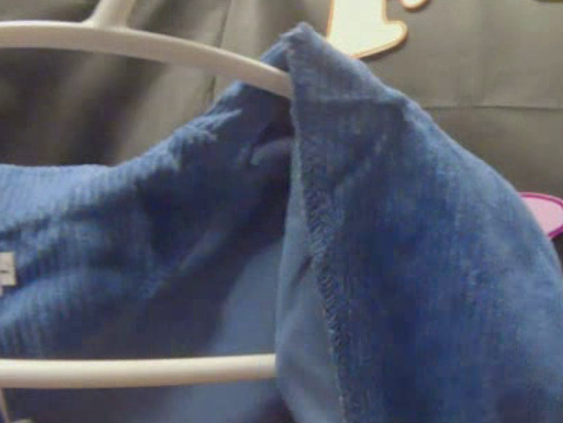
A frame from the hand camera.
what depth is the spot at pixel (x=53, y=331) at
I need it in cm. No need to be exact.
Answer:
10 centimetres
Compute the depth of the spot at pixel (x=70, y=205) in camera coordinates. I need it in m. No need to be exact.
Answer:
0.12 metres
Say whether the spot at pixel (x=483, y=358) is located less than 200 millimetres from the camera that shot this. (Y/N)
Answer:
Y
